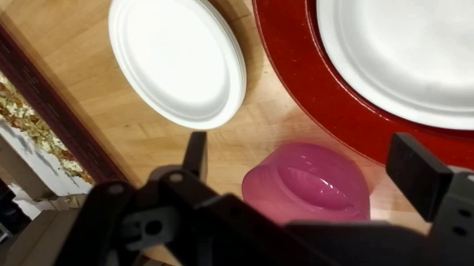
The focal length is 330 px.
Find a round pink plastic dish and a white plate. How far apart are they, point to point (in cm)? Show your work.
Round pink plastic dish: pixel (306, 185), depth ≈ 33.2 cm
White plate: pixel (174, 42), depth ≈ 30.4 cm
Difference across the image ≈ 18.8 cm
Depth difference = 33.2 - 30.4 = 2.8 cm
Straight-line distance = sqrt(difference across the image^2 + depth difference^2) = sqrt(18.8^2 + 2.8^2) = 19.0 cm
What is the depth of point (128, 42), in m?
0.33
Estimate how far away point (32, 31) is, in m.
0.44
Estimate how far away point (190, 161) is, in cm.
12.6
